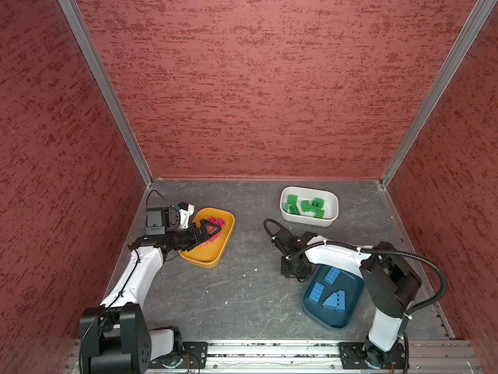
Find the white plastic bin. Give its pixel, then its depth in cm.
(331, 208), 113.2 cm
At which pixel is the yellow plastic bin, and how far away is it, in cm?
(214, 251), 100.2 cm
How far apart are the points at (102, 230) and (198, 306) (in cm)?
44.9
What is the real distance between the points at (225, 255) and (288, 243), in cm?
32.9
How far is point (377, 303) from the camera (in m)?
0.52
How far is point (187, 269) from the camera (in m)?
0.94
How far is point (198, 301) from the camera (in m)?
0.86
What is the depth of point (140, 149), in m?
1.15
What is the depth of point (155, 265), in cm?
57.0
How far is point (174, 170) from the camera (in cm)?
124.5
